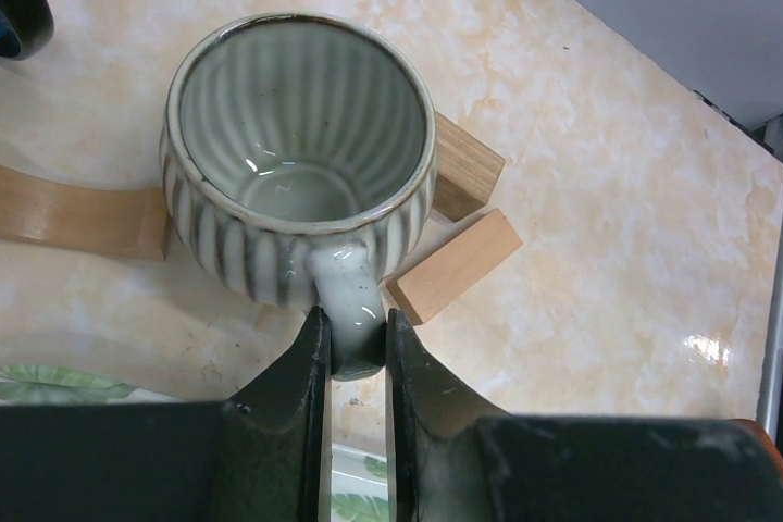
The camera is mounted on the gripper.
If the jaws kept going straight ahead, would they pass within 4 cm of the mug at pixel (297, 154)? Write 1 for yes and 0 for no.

1

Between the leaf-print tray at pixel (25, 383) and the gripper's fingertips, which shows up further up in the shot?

In the shot, the gripper's fingertips appear further up.

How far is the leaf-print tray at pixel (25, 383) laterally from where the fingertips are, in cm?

I'd say 11.9 cm left.

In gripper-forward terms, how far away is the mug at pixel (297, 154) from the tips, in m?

That'd be 0.080 m.

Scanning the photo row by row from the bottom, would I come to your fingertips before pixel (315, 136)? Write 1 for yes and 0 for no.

1.

